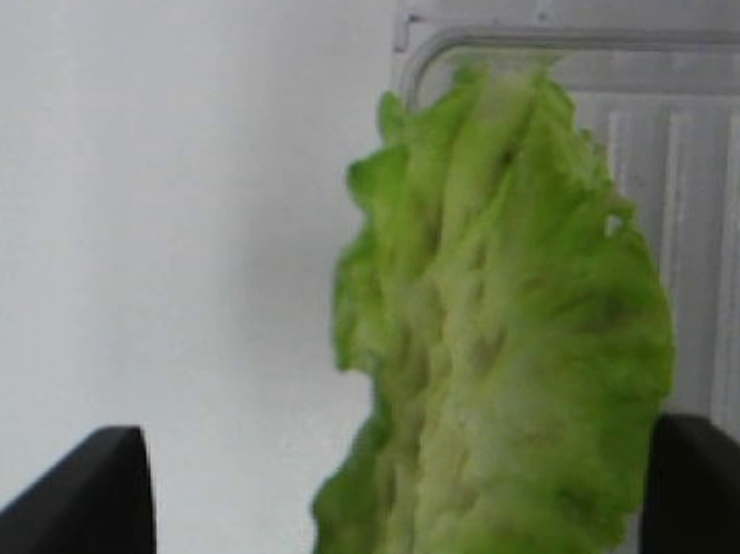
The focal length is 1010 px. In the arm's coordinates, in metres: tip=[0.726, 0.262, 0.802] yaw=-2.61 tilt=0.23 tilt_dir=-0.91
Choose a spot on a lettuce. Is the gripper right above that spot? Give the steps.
Lettuce: at (551, 287)
Going straight down, the gripper lands at: (398, 344)
Gap right in the image ≈ 0.019 m
Gap up in the image ≈ 0.024 m
Image right, in the arm's axes = (cos(yaw), sin(yaw)) = (cos(-2.61), sin(-2.61)) = (-0.862, -0.507)
Image up, in the arm's axes = (-sin(yaw), cos(yaw)) = (0.507, -0.862)
Move = gap right × image right + gap up × image up = 0.019 × (-0.862, -0.507) + 0.024 × (0.507, -0.862) = (-0.004, -0.030) m
New position = tip + move = (0.726, 0.262) + (-0.004, -0.030) = (0.722, 0.232) m
Length of the move = √((-0.004)² + (-0.030)²) = 0.030 m
Lined up (within 0.02 m)? 0.030 ≥ 0.02, so no
